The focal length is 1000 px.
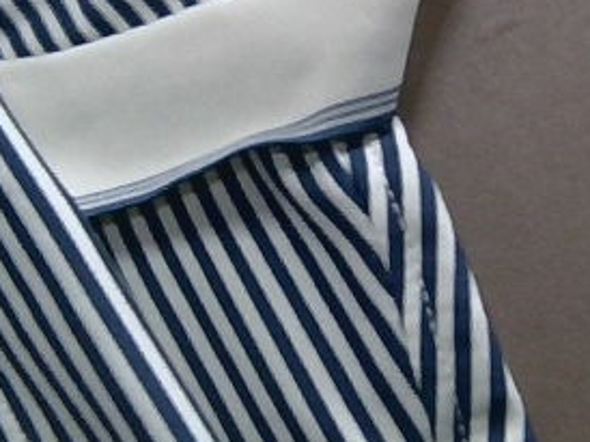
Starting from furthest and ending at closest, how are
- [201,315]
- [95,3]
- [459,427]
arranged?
1. [95,3]
2. [201,315]
3. [459,427]

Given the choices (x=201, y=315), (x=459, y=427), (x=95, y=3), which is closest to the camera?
(x=459, y=427)

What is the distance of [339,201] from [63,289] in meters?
0.054

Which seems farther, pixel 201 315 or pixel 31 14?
pixel 31 14

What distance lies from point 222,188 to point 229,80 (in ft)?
0.070

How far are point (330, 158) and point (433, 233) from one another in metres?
0.025

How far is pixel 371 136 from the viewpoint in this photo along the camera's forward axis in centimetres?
18.9

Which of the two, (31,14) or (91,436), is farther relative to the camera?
(31,14)

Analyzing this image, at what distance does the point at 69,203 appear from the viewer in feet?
0.645

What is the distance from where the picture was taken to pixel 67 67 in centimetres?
21.9

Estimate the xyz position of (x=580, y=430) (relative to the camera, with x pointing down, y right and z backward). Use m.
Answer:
(0.036, 0.049, -0.166)

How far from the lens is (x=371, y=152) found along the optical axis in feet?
0.611

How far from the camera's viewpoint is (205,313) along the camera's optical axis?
7.59 inches

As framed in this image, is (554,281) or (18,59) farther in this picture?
(18,59)

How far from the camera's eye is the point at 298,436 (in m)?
0.178

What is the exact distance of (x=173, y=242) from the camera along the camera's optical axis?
19.9 cm

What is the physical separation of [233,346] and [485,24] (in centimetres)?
7.9

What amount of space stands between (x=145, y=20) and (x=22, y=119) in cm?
3.4

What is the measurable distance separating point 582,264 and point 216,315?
0.227 feet

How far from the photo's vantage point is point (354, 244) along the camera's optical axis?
0.182 metres

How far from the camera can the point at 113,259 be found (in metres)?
0.204

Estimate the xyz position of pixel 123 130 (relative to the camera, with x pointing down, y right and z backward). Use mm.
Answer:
(-19, -35, -208)

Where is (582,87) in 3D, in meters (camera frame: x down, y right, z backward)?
(-0.025, 0.053, -0.184)
